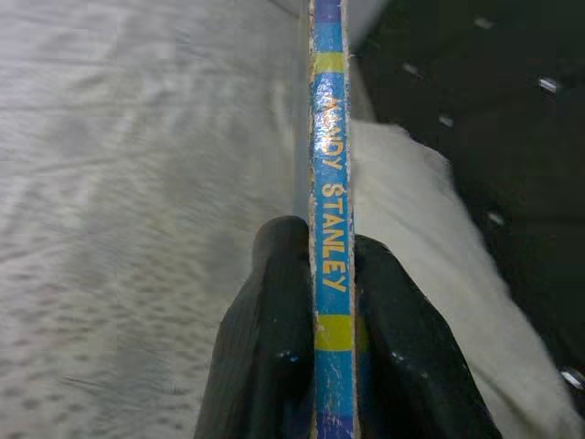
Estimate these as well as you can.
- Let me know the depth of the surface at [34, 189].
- 41.3 cm.
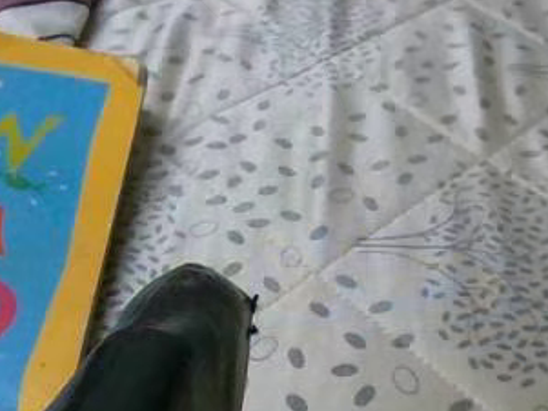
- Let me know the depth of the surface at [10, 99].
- 30.6 cm.
